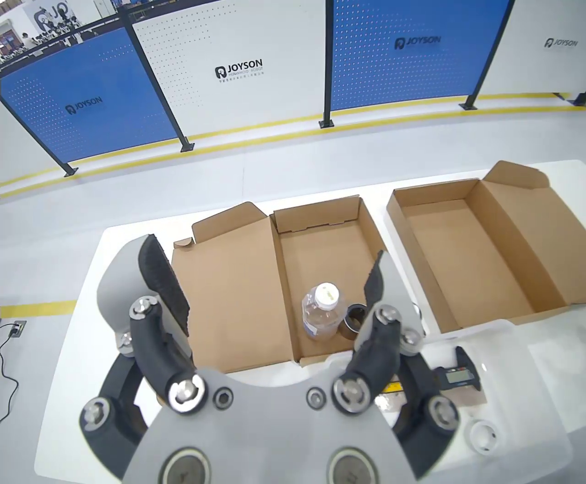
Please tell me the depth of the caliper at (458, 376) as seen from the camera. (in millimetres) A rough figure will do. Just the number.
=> 342
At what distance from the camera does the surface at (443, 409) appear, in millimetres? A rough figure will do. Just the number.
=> 67
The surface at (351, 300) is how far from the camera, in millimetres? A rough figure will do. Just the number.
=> 449
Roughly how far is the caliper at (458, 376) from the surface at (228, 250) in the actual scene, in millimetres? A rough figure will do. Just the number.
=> 494
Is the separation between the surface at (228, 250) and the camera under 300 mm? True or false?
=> False.
